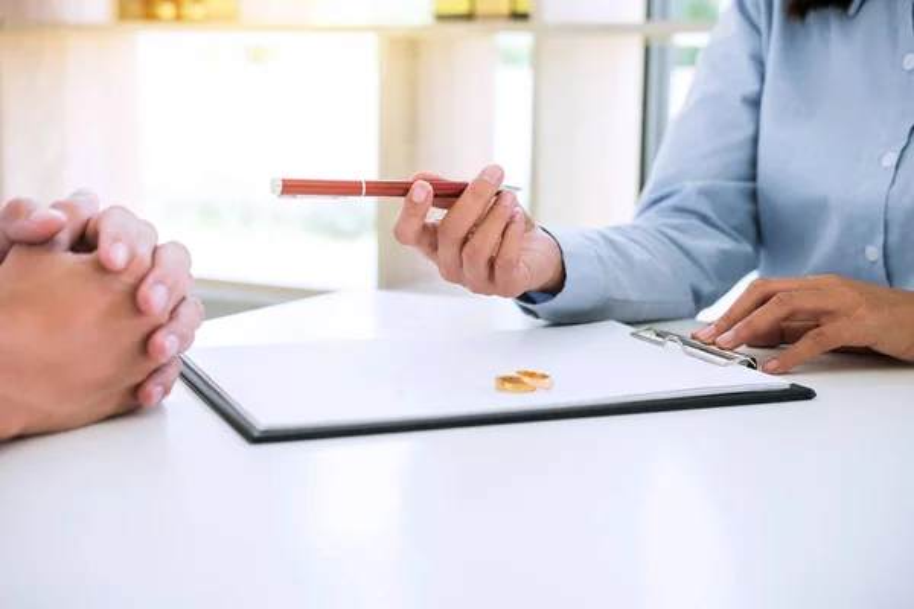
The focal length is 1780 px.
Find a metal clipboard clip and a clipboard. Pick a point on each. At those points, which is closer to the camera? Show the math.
Metal clipboard clip: pixel (695, 347), depth ≈ 100.6 cm
Clipboard: pixel (465, 395), depth ≈ 90.0 cm
Compare the depths: 90.0 < 100.6
Answer: clipboard
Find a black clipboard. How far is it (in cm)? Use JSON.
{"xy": [488, 419], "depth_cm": 87.3}
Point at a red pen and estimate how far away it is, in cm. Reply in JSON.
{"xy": [361, 188], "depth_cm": 98.0}
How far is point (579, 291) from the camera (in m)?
1.12
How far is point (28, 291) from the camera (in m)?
0.84
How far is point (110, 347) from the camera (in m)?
0.85
